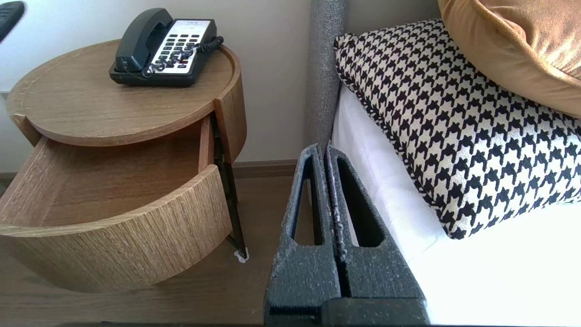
- Depth estimate for pixel column 277, row 37, please. Give it in mm.
- Depth: 772 millimetres.
- Need to know if pixel column 144, row 95 is further from the camera than pixel column 6, row 173. (Y/N)
- N
- Which object has the greater depth, pixel column 120, row 234 or pixel column 104, row 113?
- pixel column 104, row 113
- the depth at pixel column 18, row 195? Give it in mm.
- The depth is 394 millimetres.
- Say the depth of pixel column 152, row 181. Give it in mm.
- About 449 millimetres from the camera.
- Find the real distance, not the image one, between pixel column 6, row 173 and pixel column 120, row 234. Give it in mm.
- Roughly 1290 millimetres.
- I'd like to know the distance between pixel column 152, row 181 and pixel column 104, row 113. Give it in mm.
- About 131 millimetres, straight-line.
